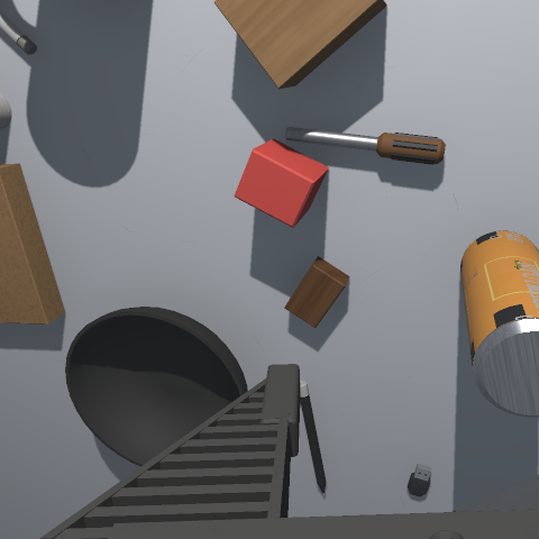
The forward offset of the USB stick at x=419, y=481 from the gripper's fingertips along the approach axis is 0.235 metres.
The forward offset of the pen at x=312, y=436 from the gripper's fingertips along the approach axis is 0.253 metres.
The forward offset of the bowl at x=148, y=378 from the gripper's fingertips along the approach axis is 0.289 metres.
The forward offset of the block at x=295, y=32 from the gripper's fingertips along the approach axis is 0.211 metres.
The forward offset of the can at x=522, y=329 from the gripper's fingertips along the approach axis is 0.097 metres.
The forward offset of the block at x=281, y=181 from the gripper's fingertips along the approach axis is 0.210 metres.
